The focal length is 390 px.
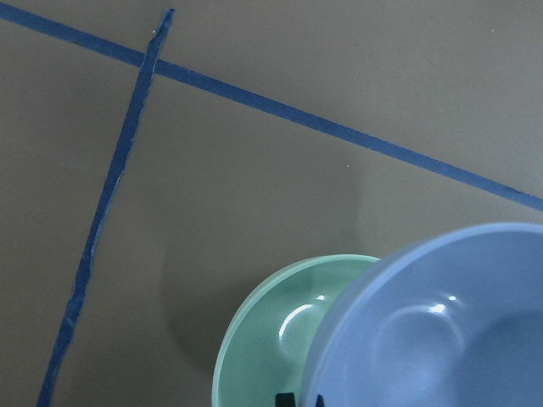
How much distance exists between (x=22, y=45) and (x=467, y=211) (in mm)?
335

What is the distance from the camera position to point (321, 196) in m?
0.286

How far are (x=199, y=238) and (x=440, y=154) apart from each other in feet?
0.631

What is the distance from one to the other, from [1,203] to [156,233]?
0.318 feet

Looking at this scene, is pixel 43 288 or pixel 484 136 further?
pixel 484 136

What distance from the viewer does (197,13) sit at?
26.3 cm

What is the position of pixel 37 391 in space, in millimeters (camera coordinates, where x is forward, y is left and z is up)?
(255, 152, -121)

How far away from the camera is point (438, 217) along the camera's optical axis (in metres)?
0.305

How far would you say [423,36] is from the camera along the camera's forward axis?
0.293 meters

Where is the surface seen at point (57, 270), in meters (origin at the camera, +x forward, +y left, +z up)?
(0.255, 0.139, -0.043)

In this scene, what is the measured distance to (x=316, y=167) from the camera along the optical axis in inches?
11.17

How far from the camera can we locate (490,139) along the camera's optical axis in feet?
1.018

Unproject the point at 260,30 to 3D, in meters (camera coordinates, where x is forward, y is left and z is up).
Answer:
(0.271, 0.007, 0.120)

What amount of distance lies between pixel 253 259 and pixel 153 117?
0.389 ft

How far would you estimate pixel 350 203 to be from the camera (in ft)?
0.953

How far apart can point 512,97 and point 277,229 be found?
0.216 meters

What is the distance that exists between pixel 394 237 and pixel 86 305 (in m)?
0.222

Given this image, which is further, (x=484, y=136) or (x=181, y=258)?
(x=484, y=136)

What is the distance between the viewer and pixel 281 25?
0.273m

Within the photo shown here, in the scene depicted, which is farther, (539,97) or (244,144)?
(539,97)

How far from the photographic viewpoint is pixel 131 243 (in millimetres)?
262
